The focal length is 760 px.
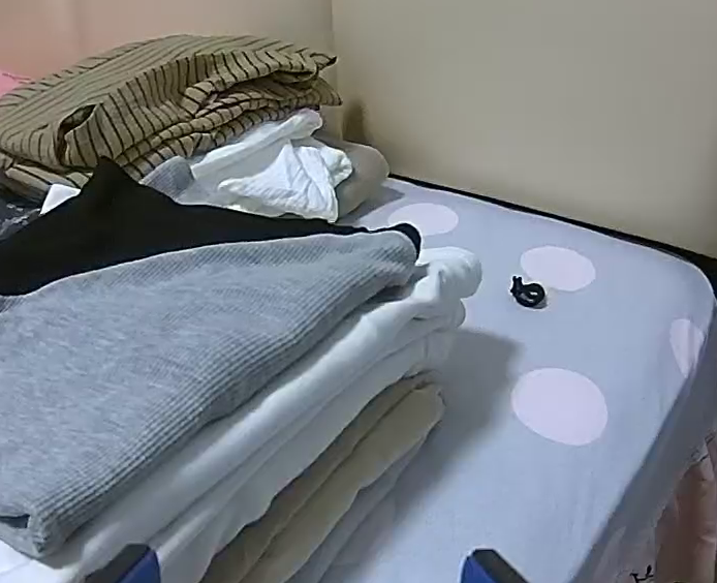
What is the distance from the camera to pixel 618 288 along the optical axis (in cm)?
64.1

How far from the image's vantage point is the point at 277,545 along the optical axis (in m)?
0.366

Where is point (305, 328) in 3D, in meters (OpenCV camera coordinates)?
(-0.025, 0.017, 0.368)

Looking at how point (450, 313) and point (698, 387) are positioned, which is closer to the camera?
point (450, 313)

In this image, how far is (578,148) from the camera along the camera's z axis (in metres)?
0.709

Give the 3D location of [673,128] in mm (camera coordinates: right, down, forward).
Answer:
(285, -153, 652)

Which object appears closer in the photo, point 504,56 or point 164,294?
point 164,294

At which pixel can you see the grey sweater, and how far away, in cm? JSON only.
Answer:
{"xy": [130, 365], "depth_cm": 33.3}

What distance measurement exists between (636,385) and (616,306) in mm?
100

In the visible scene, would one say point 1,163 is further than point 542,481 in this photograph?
Yes

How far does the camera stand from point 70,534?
10.88 inches

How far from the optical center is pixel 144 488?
0.977ft

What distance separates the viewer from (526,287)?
0.623 metres

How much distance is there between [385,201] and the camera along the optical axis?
794mm

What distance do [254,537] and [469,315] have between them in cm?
29.6

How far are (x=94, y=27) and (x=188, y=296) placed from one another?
0.744 metres

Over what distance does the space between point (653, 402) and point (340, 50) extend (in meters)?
0.485

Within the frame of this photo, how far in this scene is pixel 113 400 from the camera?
31.8 cm
